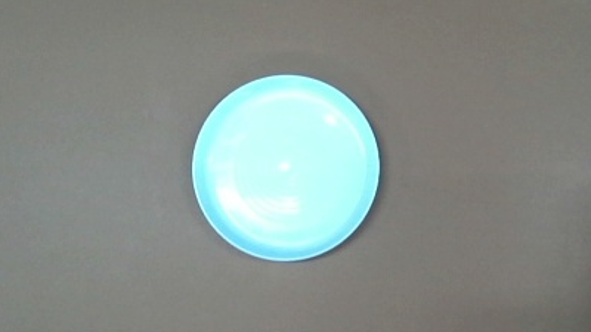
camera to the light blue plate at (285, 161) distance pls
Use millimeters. Approx. 582 millimeters
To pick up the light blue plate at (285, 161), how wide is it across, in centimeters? Approx. 18.5 centimeters
